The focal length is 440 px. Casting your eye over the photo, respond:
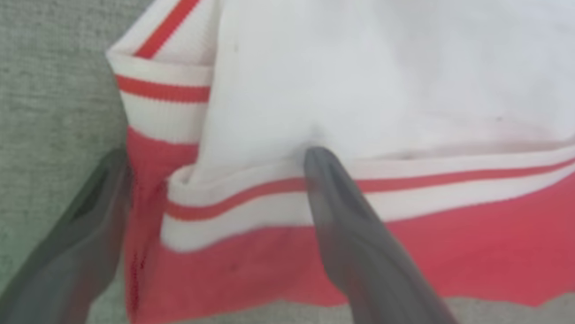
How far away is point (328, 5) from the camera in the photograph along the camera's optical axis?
10.8 centimetres

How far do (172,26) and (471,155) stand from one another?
0.096m

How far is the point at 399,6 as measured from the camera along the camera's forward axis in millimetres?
115

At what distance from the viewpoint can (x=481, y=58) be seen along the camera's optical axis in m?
0.130

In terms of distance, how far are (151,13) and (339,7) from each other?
46mm

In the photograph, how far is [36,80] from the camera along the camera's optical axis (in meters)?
0.085

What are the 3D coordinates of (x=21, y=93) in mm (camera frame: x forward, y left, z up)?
(84, 55, 14)

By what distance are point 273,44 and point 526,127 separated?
0.088 meters

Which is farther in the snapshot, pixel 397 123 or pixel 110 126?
pixel 397 123

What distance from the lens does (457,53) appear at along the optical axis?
126 millimetres

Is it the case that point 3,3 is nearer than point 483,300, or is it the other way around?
point 3,3

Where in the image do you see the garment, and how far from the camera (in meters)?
(556, 224), 0.175 meters

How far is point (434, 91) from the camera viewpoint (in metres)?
0.126

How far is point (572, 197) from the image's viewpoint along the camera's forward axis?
0.174 m

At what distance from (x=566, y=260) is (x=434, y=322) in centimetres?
14.9

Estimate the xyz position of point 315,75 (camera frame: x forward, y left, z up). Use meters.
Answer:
(0.110, -0.007, 0.022)

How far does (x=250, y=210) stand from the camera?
0.112 m

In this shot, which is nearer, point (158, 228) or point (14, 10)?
point (14, 10)
